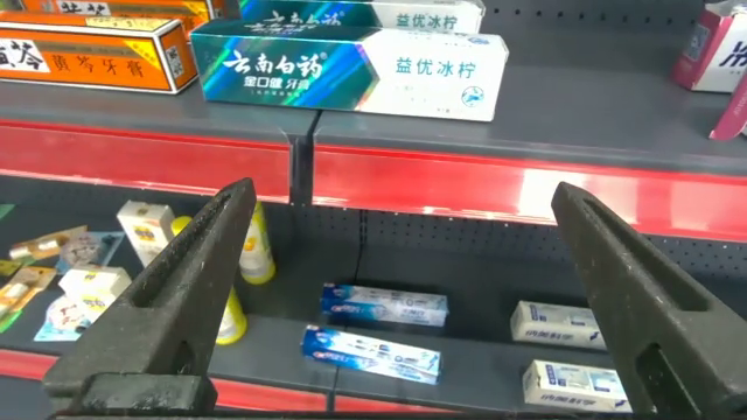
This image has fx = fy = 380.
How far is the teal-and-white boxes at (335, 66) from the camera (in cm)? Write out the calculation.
Real span ~ 21.3 cm
Edge pixels: (194, 56), (501, 79)
Span in the image = sqrt((501 - 194)**2 + (79 - 56)**2) = 308 px
Depth = focal length * real span / span in the image = 380 * 21.3 / 308 = 26.3 cm
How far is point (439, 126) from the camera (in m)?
0.266
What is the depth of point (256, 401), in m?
0.564
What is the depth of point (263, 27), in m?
0.275
